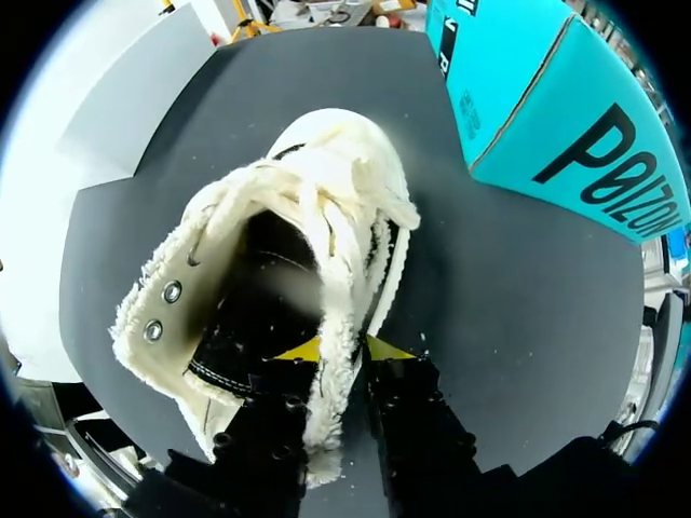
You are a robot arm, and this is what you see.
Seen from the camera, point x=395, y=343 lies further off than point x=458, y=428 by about 0.09 metres.
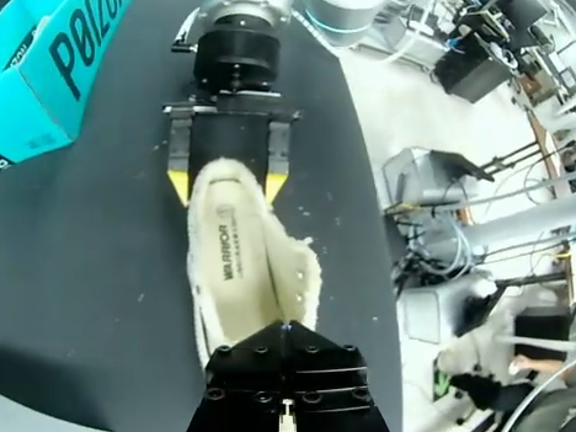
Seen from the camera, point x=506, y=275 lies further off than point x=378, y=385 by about 1.13 metres.
